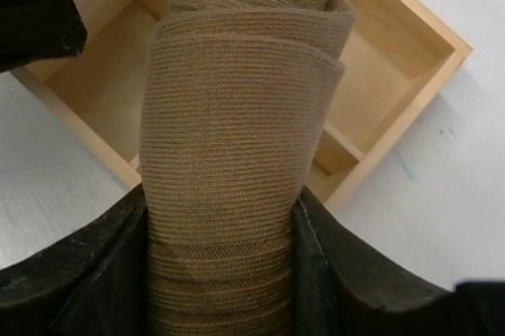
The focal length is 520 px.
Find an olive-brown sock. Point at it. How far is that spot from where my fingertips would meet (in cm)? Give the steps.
Where the fingertips would meet: at (224, 190), depth ≈ 14.9 cm
Olive-brown sock: at (232, 115), depth ≈ 11.1 cm
Forward = object depth - fingertip depth = 11.1 - 14.9 = -3.8 cm
Right of the fingertips ≈ 0.3 cm
Down from the fingertips ≈ -2.1 cm
Straight-line distance = √(forward² + right² + down²) = √((-3.8)² + 0.3² + (-2.1)²) = 4.4 cm
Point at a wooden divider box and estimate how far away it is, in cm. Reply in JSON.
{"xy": [391, 42], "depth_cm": 28.5}
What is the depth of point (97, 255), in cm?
8.9
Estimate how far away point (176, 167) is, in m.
0.113
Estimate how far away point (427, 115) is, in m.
0.297
